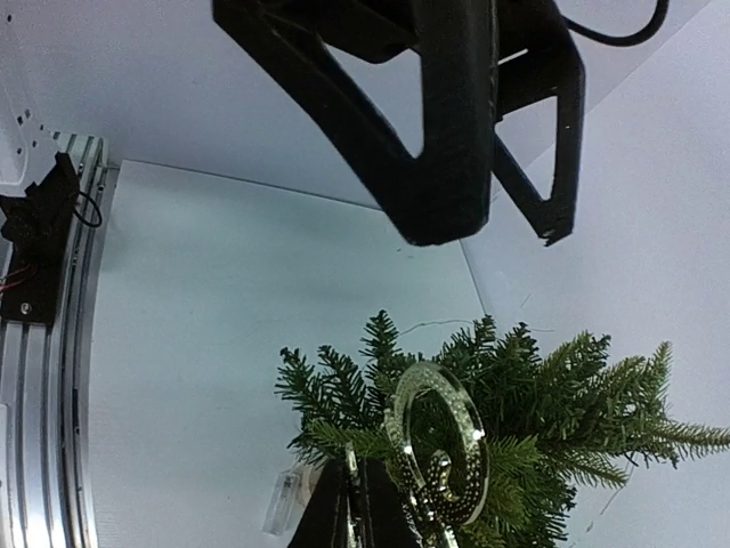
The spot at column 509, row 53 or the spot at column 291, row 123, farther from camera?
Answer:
spot at column 291, row 123
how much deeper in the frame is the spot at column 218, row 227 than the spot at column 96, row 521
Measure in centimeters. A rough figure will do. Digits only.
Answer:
27
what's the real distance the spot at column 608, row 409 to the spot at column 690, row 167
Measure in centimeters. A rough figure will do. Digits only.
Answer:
54
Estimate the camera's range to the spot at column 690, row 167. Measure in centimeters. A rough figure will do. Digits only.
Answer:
46
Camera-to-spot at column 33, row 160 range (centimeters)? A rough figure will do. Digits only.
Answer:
26
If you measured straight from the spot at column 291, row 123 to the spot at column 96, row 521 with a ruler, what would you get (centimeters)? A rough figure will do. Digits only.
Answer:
57
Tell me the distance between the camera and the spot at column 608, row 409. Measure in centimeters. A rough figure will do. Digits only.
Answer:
18
